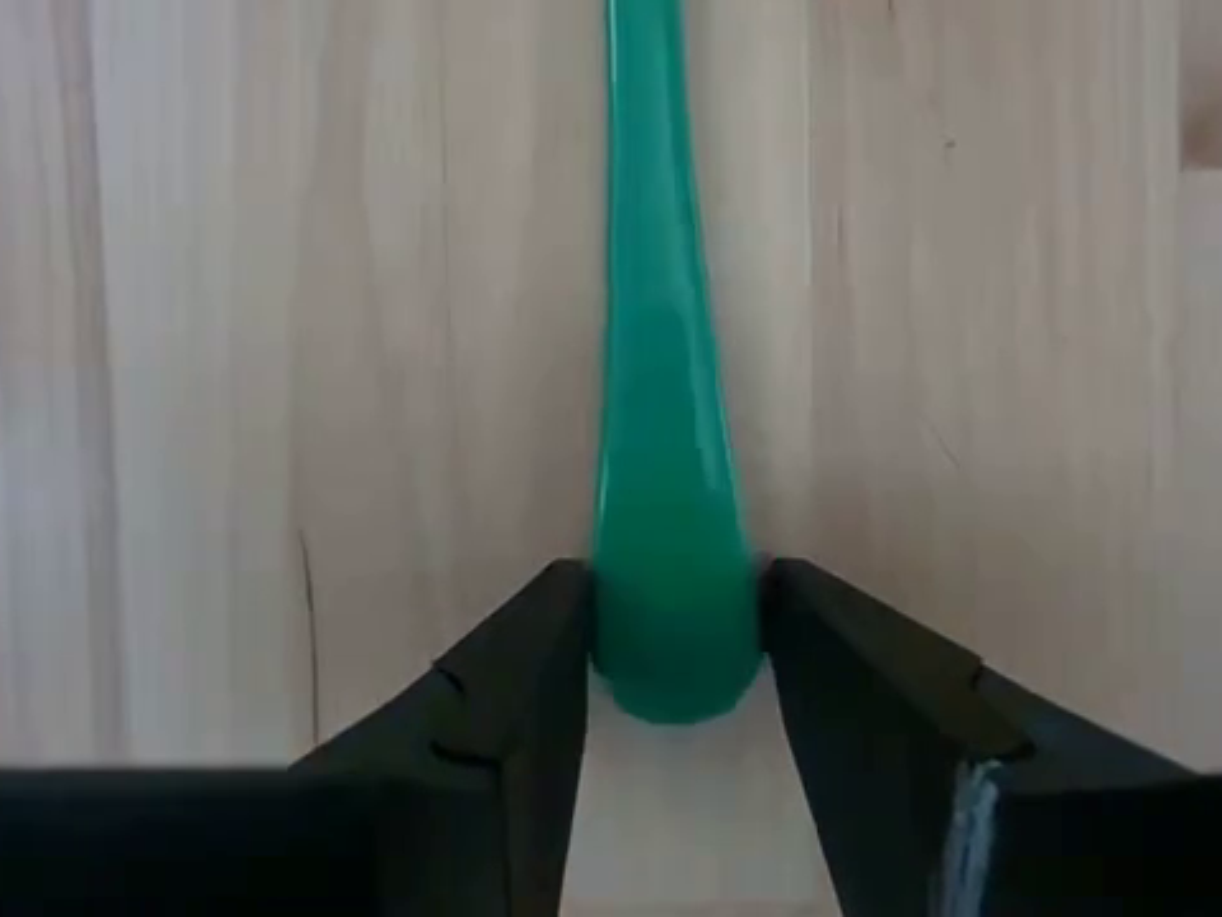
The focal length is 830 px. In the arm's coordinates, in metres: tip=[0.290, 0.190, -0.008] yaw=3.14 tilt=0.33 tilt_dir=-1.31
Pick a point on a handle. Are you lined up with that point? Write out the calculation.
Handle: pixel (673, 587)
Going straight down, the gripper lands at: (692, 596)
Offset right in the picture ≈ -0.002 m
Offset up in the picture ≈ 0.004 m
Picture right, in the arm's axes = (cos(yaw), sin(yaw)) = (cos(3.14), sin(3.14)) = (-1.000, 0.002)
Picture up, in the arm's axes = (-sin(yaw), cos(yaw)) = (-0.002, -1.000)
Move = offset right × picture right + offset up × picture up = -0.002 × (-1.000, 0.002) + 0.004 × (-0.002, -1.000) = (0.002, -0.004) m
Target = tip + move = (0.290, 0.190) + (0.002, -0.004) = (0.292, 0.186) m
Length of the move = √(0.002² + (-0.004)²) = 0.004 m
Lined up (within 0.02 m)? 0.004 < 0.02, so yes
